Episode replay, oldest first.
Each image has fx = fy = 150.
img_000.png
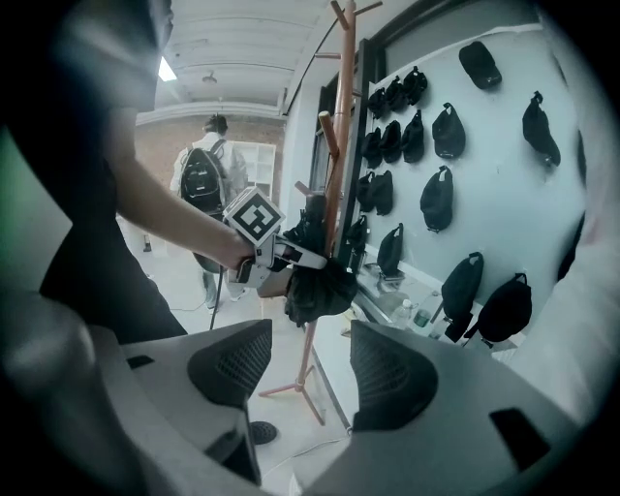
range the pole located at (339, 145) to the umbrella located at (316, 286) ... 29 cm
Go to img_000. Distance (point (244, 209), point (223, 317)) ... 138 cm
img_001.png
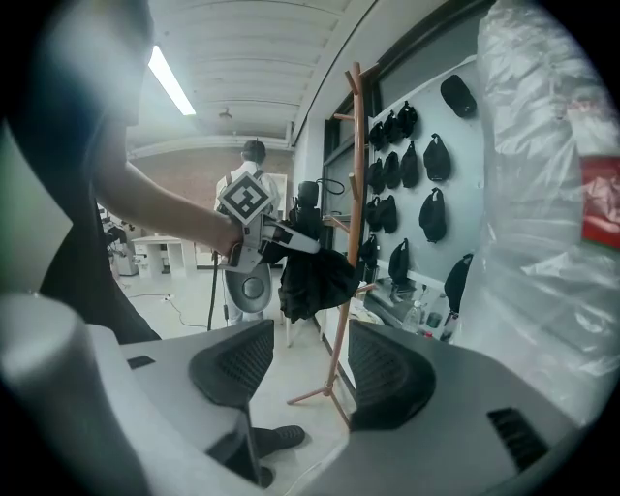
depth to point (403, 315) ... 94 cm
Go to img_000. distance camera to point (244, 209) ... 20 cm
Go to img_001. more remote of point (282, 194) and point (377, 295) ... point (282, 194)
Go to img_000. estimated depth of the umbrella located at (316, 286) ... 29 cm
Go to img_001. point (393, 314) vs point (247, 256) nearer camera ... point (247, 256)
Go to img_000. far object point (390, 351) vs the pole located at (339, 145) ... the pole located at (339, 145)
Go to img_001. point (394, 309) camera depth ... 103 cm
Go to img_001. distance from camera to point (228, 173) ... 259 cm
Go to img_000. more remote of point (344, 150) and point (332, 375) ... point (332, 375)
